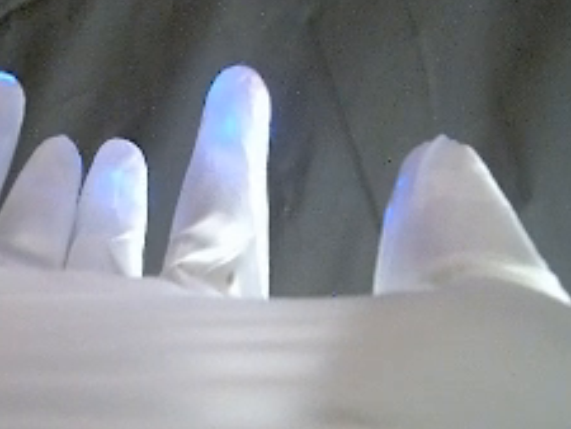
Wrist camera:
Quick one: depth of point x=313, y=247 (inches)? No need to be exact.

24 in.

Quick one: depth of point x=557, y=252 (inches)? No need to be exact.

30 in.

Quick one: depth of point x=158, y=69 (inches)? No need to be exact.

21 in.

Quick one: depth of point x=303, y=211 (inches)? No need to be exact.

24 in.

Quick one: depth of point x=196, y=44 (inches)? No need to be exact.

22 in.

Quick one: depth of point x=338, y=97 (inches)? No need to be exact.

25 in.

